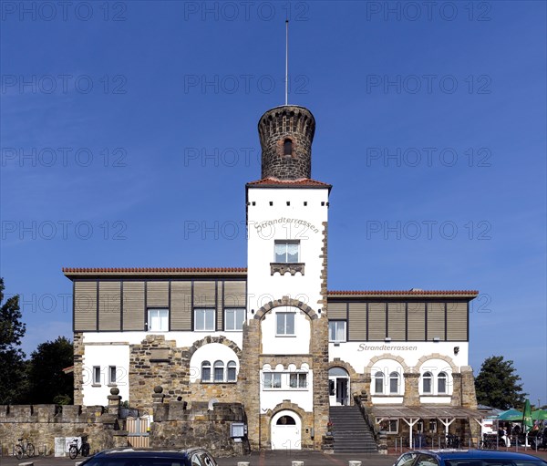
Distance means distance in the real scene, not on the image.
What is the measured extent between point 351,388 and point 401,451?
6376 millimetres

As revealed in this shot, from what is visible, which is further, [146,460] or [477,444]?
[477,444]

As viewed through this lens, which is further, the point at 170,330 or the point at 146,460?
the point at 170,330

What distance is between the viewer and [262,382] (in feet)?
102

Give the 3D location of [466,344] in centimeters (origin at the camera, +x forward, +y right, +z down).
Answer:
(3766, 1153, 665)

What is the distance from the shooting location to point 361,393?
3588 cm

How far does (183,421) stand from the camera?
27234 mm

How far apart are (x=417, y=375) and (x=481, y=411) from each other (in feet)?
13.6

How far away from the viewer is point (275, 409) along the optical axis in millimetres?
30859

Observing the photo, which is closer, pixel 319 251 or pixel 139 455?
pixel 139 455

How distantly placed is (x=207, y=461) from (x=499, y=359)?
47895 millimetres

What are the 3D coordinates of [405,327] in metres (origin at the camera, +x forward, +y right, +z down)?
(37.78, 7.90, 5.69)

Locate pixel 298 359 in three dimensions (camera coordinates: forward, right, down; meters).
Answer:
(31.39, 1.25, 6.32)

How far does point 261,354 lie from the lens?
1236 inches

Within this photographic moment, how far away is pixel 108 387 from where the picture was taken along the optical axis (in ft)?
114

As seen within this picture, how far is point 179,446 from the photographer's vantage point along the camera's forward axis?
26.6m

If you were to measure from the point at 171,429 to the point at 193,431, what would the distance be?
0.95 m

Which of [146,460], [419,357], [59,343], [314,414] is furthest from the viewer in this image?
[59,343]

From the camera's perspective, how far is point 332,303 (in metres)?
38.1

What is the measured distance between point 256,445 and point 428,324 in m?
13.5

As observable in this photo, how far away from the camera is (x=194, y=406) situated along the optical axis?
91.5 feet

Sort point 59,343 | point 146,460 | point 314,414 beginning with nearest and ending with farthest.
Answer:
point 146,460, point 314,414, point 59,343

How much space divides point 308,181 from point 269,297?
21.5ft
